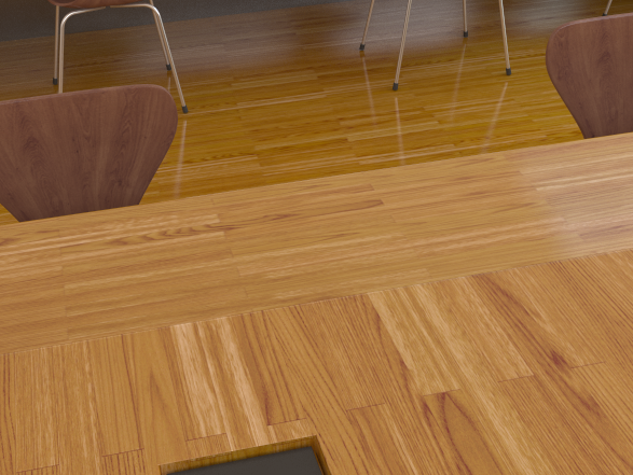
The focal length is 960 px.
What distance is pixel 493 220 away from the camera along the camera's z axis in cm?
145

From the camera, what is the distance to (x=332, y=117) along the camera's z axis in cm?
306

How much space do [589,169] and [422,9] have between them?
2424 millimetres

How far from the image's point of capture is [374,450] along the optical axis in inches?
21.8

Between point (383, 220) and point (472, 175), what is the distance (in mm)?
202

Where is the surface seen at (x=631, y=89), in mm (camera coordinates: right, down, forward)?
(633, -299, 1967)

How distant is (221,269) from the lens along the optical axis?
1344mm

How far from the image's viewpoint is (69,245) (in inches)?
54.9

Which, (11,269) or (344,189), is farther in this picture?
(344,189)

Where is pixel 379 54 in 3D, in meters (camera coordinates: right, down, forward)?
(0.23, -0.67, 3.48)

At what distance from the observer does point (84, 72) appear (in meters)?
3.37

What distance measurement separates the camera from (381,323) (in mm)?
648

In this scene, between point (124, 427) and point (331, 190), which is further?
point (331, 190)

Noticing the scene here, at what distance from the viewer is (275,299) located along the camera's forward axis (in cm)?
129

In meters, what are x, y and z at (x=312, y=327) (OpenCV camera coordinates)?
(0.00, 0.06, 0.64)

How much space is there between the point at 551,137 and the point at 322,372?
2.47 meters

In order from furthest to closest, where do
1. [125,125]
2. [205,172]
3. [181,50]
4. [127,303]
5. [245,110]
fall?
[181,50] > [245,110] > [205,172] > [125,125] > [127,303]

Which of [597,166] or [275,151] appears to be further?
[275,151]

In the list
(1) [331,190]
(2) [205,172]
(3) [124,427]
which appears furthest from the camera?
(2) [205,172]

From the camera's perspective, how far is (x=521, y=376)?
0.61 metres

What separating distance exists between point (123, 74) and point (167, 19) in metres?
0.52

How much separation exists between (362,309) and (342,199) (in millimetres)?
844

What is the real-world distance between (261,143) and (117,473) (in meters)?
2.42
